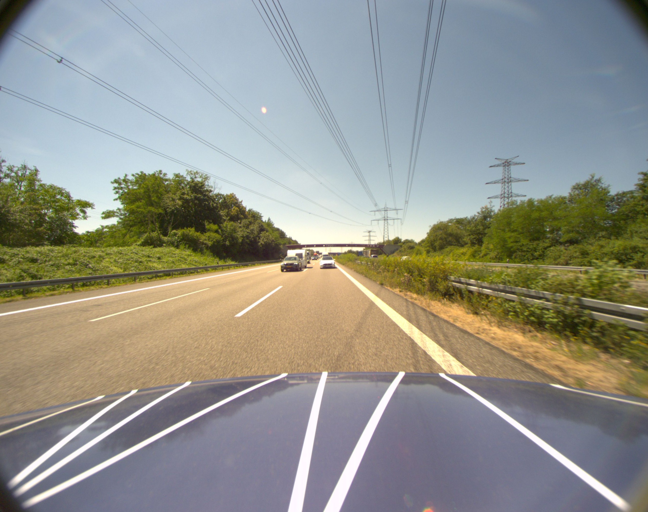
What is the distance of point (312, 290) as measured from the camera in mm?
10968

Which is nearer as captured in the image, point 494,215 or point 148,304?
point 148,304

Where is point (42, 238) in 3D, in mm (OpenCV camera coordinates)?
(-24400, -1688, 19605)

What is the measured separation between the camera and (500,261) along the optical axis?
3413 cm

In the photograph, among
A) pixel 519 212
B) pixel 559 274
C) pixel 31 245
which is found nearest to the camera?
pixel 31 245

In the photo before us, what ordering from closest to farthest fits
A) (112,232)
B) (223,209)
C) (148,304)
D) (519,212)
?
(148,304) → (519,212) → (112,232) → (223,209)

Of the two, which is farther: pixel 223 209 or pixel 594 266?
pixel 223 209

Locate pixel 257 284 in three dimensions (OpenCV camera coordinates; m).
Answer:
(-4.21, 1.59, 14.02)

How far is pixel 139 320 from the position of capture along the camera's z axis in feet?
21.2

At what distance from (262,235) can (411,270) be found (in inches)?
2313

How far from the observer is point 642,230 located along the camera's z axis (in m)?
21.0

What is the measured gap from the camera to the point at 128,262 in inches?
795

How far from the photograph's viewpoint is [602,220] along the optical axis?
77.4ft

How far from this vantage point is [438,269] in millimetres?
8454

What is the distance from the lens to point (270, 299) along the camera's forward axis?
29.4 ft

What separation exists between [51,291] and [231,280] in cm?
940

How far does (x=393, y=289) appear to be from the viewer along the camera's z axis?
1011cm

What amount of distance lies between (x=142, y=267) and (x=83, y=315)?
53.0 feet

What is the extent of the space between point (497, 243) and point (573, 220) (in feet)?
29.6

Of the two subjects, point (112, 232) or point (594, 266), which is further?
point (112, 232)

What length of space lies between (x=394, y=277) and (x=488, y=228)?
4052 cm

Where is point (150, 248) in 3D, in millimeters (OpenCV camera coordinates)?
(-21033, -1245, 27431)

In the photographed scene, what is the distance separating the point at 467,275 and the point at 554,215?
33054mm
